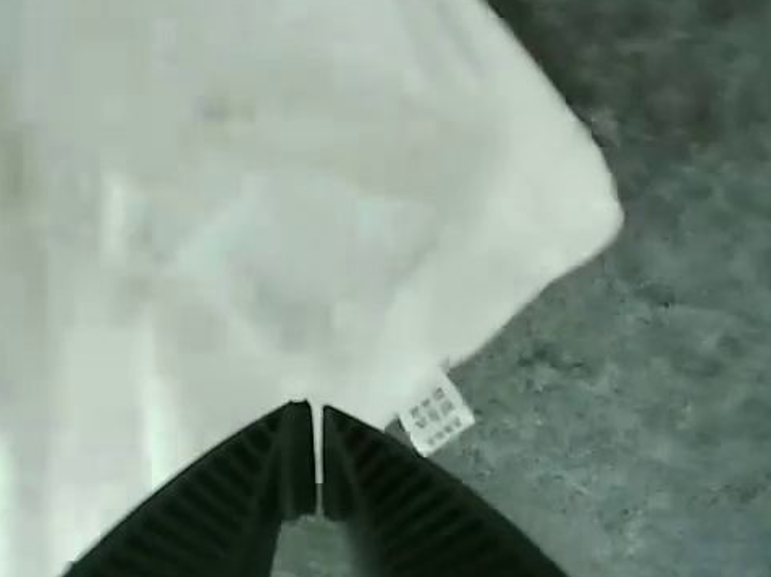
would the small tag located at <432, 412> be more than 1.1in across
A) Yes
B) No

B

